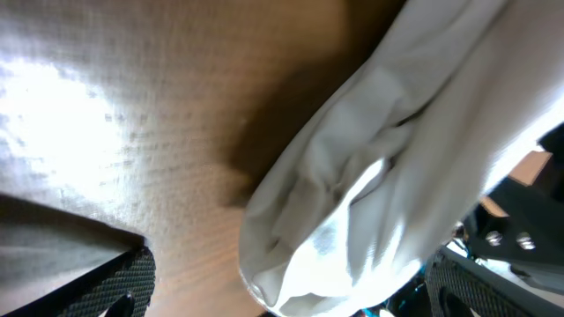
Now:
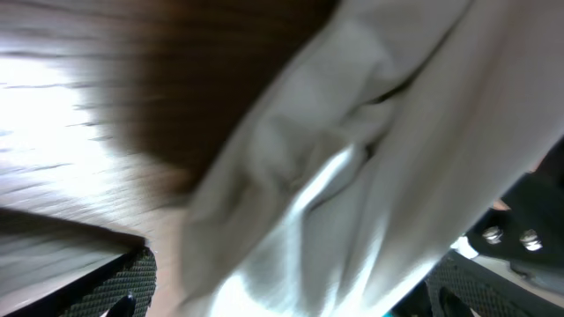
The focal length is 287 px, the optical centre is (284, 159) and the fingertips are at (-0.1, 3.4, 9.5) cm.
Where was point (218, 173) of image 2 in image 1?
[275, 179]
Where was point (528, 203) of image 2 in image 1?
[523, 210]
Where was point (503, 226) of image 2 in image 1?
[502, 231]
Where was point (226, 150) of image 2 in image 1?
[279, 161]
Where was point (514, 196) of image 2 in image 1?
[511, 205]
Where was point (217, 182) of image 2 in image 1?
[273, 185]
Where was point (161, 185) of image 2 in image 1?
[227, 188]
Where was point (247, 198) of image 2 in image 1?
[293, 200]
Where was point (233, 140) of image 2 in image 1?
[288, 154]
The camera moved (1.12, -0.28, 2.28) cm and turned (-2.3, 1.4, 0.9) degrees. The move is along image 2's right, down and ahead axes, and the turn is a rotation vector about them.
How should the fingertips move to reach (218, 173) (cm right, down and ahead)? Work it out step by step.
Same point in image 1: (275, 179)
Lens distortion: small
With the camera's turn undone = (275, 179) rotated by (2.3, -1.4, -0.9) degrees = (268, 168)
Parallax in x = 268 - 218 = 50 px
Pixels from centre = 268 - 284 = -16 px
Depth = (focal length × move right - pixels from centre × move ahead) / parallax = (287 × 1.12 - (-16) × 2.28) / 50 = (321.44 - (-36.48)) / 50 = 357.92 / 50 = 7.2 cm
Right of the camera = (x - centre x) × depth / focal length = (218 - 284) × 7.2 / 287 = -1.7 cm
Down from the camera = (y - centre y) × depth / focal length = (173 - 159) × 7.2 / 287 = 0.4 cm
From the fingertips = (right, down, depth) - fingertips = (-1.7, 0.4, 7.2) - (-0.1, 3.4, 9.5) = (-1.6, -3.0, -2.3) cm
Would closing now pinch that exact spot? no
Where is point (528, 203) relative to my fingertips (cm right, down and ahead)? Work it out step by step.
Same point in image 1: (523, 210)
Lens distortion: small
With the camera's turn undone = (523, 210) rotated by (2.3, -1.4, -0.9) degrees = (511, 194)
Parallax in x = 511 - 528 = -17 px
Pixels from centre = 511 - 284 = 227 px
Depth = (focal length × move right - pixels from centre × move ahead) / parallax = (287 × 1.12 - 227 × 2.28) / (-17) = (321.44 - 517.56) / (-17) = -196.12 / (-17) = 11.5 cm
Right of the camera = (x - centre x) × depth / focal length = (528 - 284) × 11.5 / 287 = 9.8 cm
Down from the camera = (y - centre y) × depth / focal length = (203 - 159) × 11.5 / 287 = 1.8 cm
From the fingertips = (right, down, depth) - fingertips = (9.8, 1.8, 11.5) - (-0.1, 3.4, 9.5) = (9.9, -1.6, 2.0) cm
Would closing now pinch that exact spot? no
